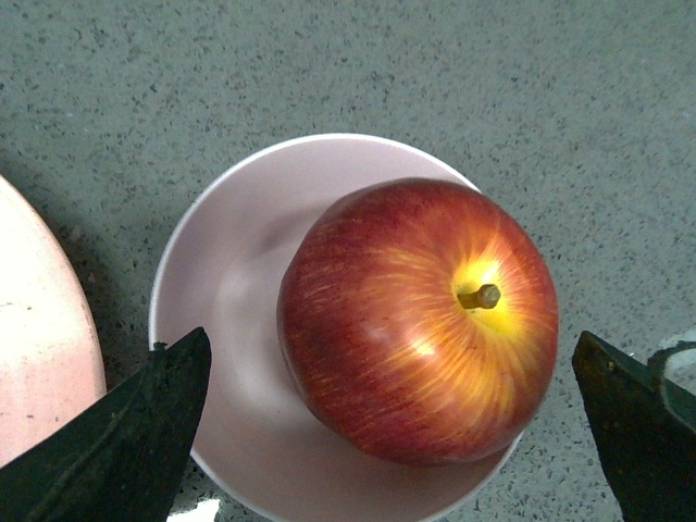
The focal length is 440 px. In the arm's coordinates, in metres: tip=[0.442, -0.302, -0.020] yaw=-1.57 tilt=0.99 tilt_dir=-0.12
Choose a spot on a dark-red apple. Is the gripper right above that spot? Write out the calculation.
Dark-red apple: pixel (419, 320)
Spot straight below the gripper: (391, 346)
Gap right in the picture ≈ 0.004 m
Gap up in the picture ≈ 0.004 m
Picture right, in the arm's axes = (cos(yaw), sin(yaw)) = (cos(-1.57), sin(-1.57)) = (0.001, -1.000)
Picture up, in the arm's axes = (-sin(yaw), cos(yaw)) = (1.000, 0.001)
Move = gap right * picture right + gap up * picture up = 0.004 * (0.001, -1.000) + 0.004 * (1.000, 0.001) = (0.004, -0.004) m
Goal = tip + move = (0.442, -0.302) + (0.004, -0.004) = (0.446, -0.306) m
Distance to move = sqrt(0.004^2 + (-0.004)^2) = 0.006 m
Lined up (within 0.02 m)? 0.006 < 0.02, so yes
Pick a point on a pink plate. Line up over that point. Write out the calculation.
Pink plate: pixel (38, 348)
Spot straight below the gripper: (391, 346)
Gap right in the picture ≈ -0.095 m
Gap up in the picture ≈ 0.005 m
Picture right, in the arm's axes = (cos(yaw), sin(yaw)) = (cos(-1.57), sin(-1.57)) = (0.001, -1.000)
Picture up, in the arm's axes = (-sin(yaw), cos(yaw)) = (1.000, 0.001)
Move = gap right * picture right + gap up * picture up = -0.095 * (0.001, -1.000) + 0.005 * (1.000, 0.001) = (0.005, 0.095) m
Goal = tip + move = (0.442, -0.302) + (0.005, 0.095) = (0.447, -0.207) m
Distance to move = sqrt(0.005^2 + 0.095^2) = 0.095 m
Already lined up (within 0.02 m)? 0.095 >= 0.02, so no
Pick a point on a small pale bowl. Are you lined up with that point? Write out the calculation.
Small pale bowl: pixel (223, 273)
Spot straight below the gripper: (391, 346)
Gap right in the picture ≈ -0.045 m
Gap up in the picture ≈ 0.034 m
Picture right, in the arm's axes = (cos(yaw), sin(yaw)) = (cos(-1.57), sin(-1.57)) = (0.001, -1.000)
Picture up, in the arm's axes = (-sin(yaw), cos(yaw)) = (1.000, 0.001)
Move = gap right * picture right + gap up * picture up = -0.045 * (0.001, -1.000) + 0.034 * (1.000, 0.001) = (0.034, 0.045) m
Goal = tip + move = (0.442, -0.302) + (0.034, 0.045) = (0.476, -0.257) m
Distance to move = sqrt(0.034^2 + 0.045^2) = 0.056 m
Lined up (within 0.02 m)? 0.056 >= 0.02, so no
